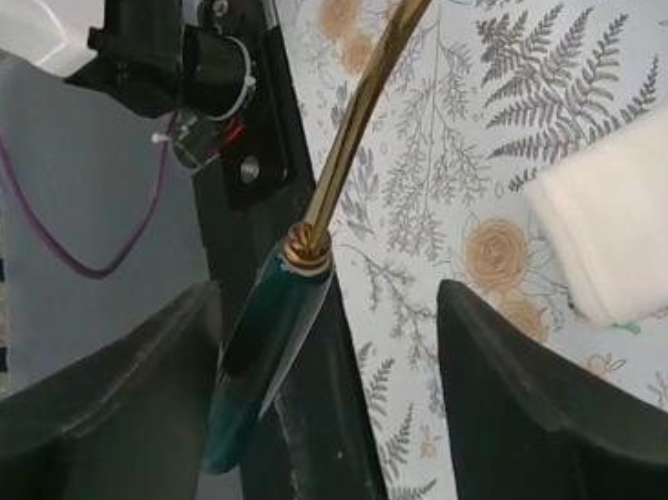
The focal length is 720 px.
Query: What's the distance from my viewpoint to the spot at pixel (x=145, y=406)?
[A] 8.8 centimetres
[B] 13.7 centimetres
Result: [A]
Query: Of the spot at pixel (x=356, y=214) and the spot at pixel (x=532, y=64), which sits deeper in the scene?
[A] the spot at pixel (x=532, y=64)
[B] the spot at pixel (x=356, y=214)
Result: [B]
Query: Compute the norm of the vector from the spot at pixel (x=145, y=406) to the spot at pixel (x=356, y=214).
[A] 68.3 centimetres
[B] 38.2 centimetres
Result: [B]
